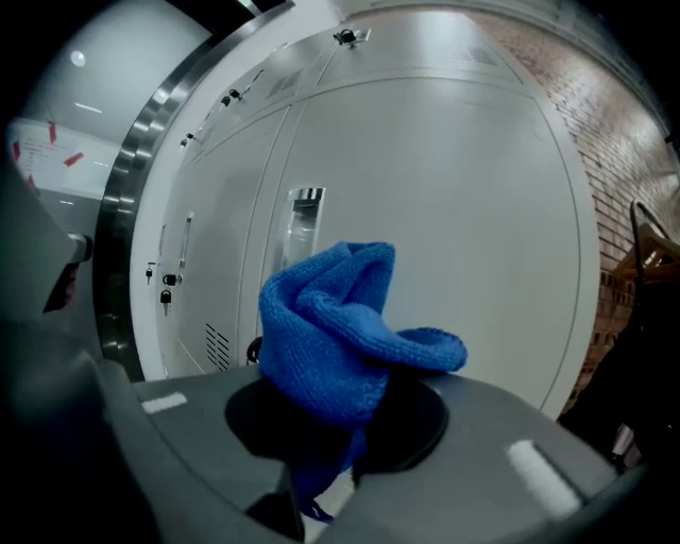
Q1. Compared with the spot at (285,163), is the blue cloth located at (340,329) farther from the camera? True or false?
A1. False.

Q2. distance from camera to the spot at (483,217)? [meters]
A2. About 0.078 meters.

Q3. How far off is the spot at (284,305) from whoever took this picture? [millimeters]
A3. About 62 millimeters.

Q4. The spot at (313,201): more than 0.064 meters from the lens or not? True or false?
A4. True.

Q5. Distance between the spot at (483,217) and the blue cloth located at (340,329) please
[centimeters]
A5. About 10.7 centimeters.

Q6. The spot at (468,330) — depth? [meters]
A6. About 0.078 meters.

